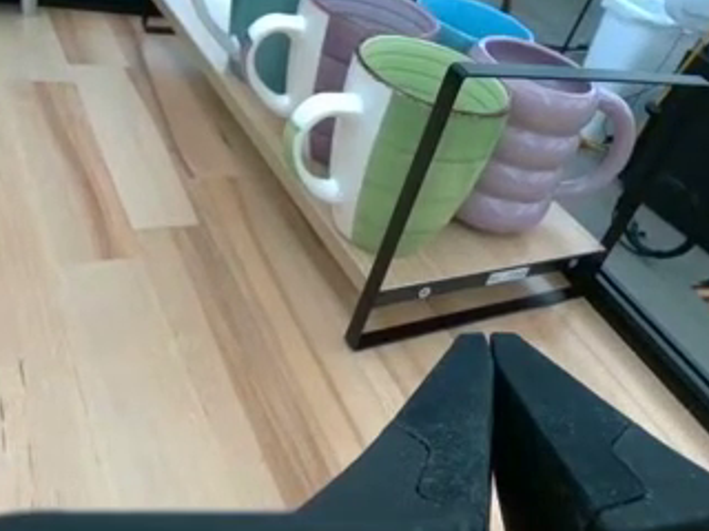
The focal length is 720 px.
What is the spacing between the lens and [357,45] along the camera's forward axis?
410mm

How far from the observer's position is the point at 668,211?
2.57m

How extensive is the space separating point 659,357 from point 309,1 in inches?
12.81

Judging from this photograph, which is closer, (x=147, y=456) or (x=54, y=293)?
(x=147, y=456)

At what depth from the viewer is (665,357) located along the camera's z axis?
46.9cm

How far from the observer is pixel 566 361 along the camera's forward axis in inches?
18.10

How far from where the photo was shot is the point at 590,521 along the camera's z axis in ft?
0.20

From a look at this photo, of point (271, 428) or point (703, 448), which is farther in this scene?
point (703, 448)

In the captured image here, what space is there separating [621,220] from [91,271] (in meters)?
0.34

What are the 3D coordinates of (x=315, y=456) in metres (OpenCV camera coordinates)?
(-0.018, 0.093, 0.356)

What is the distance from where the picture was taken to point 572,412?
7.6 centimetres

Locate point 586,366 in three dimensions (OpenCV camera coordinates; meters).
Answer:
(0.153, 0.066, 0.461)

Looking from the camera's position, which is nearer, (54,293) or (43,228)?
(54,293)

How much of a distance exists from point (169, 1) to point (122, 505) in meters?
0.45

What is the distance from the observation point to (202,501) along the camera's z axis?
0.32m

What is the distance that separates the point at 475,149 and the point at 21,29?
1.394 feet

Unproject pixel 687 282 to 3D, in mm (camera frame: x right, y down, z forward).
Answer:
(1098, 55, 2253)

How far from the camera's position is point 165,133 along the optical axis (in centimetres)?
53.6

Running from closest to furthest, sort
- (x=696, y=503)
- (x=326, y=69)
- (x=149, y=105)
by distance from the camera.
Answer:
(x=696, y=503)
(x=326, y=69)
(x=149, y=105)

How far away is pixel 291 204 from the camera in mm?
511

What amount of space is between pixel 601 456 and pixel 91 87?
22.14 inches

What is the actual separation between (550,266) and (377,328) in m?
0.12

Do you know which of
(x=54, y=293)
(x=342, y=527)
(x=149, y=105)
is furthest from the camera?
(x=149, y=105)
